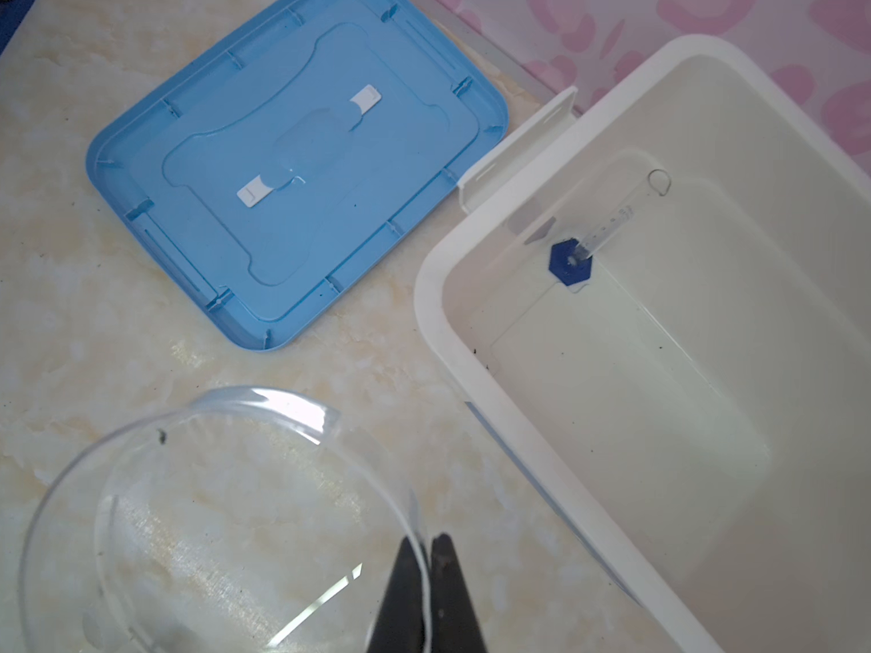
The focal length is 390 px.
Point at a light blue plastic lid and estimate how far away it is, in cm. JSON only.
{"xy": [282, 160], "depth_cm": 35.8}
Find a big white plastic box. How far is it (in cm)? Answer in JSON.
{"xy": [732, 403], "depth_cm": 34.9}
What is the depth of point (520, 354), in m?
0.347
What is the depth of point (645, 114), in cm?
22.5
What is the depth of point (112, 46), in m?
0.371
